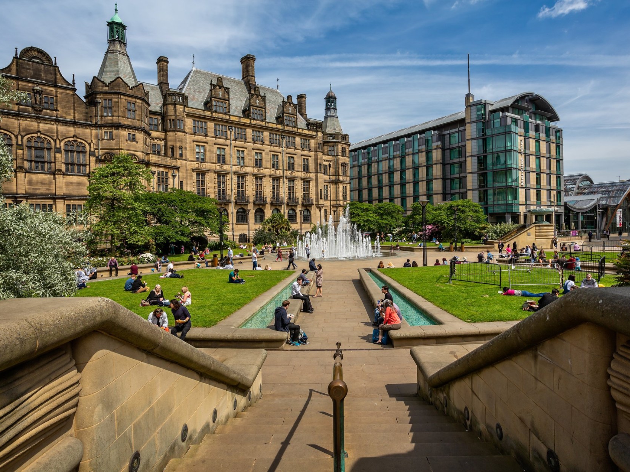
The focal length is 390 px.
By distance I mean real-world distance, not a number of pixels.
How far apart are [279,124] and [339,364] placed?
63.2m

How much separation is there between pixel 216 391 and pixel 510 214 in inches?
2788

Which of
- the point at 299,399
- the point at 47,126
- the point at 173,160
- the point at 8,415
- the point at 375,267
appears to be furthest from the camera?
the point at 173,160

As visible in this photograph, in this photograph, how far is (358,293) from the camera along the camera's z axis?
18964 mm

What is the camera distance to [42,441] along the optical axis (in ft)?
7.85

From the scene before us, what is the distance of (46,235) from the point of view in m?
11.1

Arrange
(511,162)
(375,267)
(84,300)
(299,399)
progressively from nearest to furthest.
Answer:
(84,300) → (299,399) → (375,267) → (511,162)

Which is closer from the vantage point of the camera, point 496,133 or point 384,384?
point 384,384

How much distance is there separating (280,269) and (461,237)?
35250 millimetres

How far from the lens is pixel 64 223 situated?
1317 centimetres

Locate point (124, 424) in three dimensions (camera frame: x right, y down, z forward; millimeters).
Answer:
(-1482, 1474, 3076)

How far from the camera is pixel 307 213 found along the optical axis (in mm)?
66529

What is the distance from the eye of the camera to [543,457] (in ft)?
10.2

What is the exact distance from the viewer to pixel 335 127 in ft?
237

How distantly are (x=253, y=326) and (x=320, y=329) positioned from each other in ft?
7.18

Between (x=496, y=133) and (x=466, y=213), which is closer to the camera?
(x=466, y=213)

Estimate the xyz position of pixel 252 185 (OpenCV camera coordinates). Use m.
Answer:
(-9.69, -7.87, 60.52)

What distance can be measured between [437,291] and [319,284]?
18.0ft

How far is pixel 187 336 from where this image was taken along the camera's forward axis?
957 cm

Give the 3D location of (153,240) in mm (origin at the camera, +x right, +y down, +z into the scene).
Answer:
(-15615, 420, 38226)

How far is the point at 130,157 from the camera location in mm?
36399

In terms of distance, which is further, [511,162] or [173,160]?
[511,162]

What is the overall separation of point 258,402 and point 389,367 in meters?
3.33
